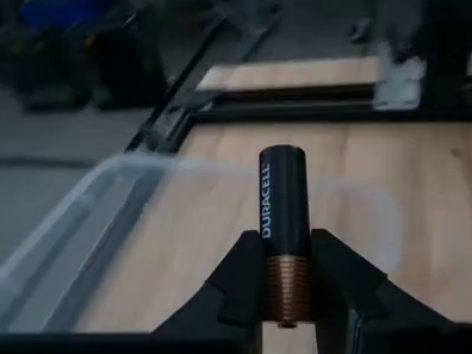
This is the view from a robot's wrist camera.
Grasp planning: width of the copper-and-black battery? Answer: About 1.2 centimetres, judging by the image.
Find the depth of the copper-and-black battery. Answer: Roughly 9.9 centimetres from the viewpoint.
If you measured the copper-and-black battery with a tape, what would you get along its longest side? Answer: About 5.0 centimetres, I think.
